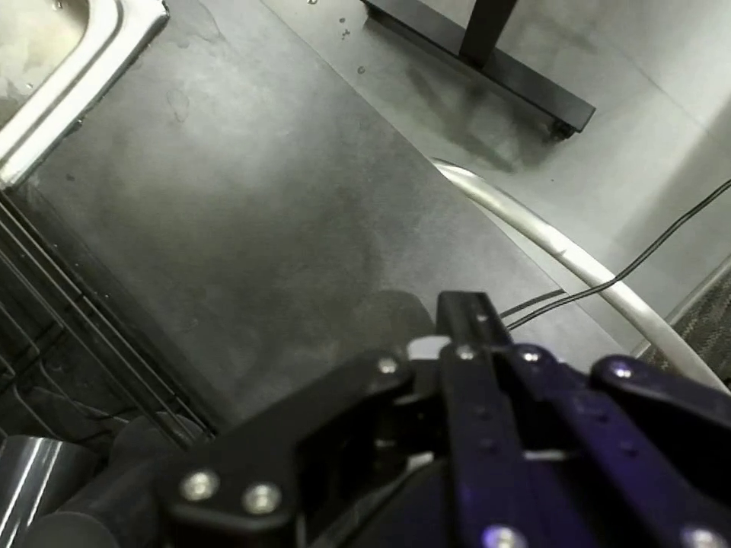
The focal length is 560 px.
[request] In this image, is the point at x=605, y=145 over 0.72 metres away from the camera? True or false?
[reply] true
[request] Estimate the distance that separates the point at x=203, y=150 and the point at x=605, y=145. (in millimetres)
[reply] They're about 1149 millimetres apart.
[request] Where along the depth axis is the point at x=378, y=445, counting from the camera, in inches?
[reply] I'd estimate 4.8 inches.
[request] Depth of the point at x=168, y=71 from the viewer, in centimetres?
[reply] Approximately 47.8 centimetres.
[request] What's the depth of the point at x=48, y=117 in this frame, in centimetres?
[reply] Looks like 48.1 centimetres.
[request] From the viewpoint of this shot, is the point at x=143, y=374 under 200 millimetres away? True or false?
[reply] false
